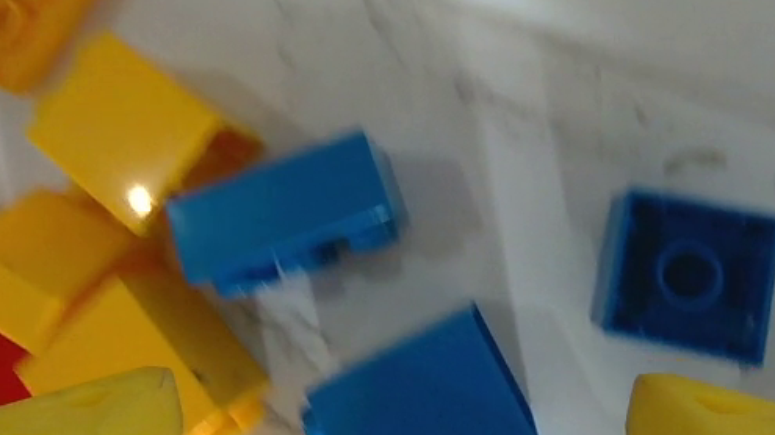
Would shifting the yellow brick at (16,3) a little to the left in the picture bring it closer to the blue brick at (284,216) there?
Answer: no
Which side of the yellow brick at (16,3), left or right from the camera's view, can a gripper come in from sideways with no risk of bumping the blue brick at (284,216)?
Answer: left
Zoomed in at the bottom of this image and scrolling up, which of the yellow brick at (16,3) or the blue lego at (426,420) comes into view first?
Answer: the blue lego
